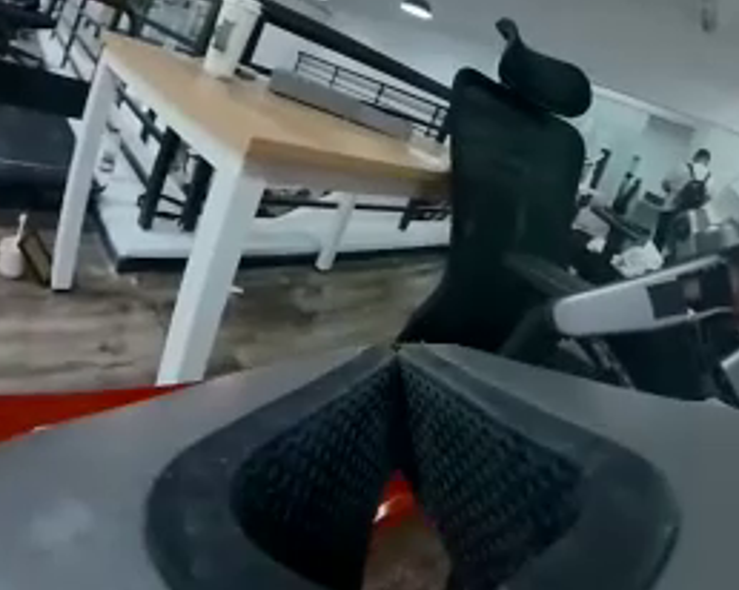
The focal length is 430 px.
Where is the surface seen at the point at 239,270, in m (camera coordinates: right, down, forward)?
(-0.515, -0.081, 1.724)

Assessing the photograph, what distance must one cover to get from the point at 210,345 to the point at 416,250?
2063 mm

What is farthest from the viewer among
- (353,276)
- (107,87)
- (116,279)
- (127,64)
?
(353,276)

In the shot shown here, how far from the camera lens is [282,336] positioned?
4.919 feet

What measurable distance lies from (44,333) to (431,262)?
2.045 metres

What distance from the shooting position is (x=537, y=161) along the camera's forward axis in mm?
921

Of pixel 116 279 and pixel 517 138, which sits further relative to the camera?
pixel 116 279

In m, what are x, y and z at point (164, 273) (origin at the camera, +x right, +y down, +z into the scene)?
(-0.710, -0.045, 1.473)

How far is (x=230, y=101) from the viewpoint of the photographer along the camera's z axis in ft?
2.225

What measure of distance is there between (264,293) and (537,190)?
1099mm

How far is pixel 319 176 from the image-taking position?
2.038 ft

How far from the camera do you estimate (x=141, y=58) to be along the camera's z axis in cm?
76.8

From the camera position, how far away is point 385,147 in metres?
0.856

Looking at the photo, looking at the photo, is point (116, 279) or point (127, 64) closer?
point (127, 64)

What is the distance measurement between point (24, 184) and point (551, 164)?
1.653 m

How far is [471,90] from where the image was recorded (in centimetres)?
77.5

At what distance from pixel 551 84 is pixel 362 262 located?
1497 millimetres

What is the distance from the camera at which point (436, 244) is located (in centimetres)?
277.6

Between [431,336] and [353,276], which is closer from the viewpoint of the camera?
[431,336]

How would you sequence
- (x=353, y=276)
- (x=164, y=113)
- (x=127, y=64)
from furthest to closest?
(x=353, y=276)
(x=127, y=64)
(x=164, y=113)

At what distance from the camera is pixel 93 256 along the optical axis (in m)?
1.363

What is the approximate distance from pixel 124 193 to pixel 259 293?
0.681 metres

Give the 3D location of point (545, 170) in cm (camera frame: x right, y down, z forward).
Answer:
(41.8, -27.5, 94.7)
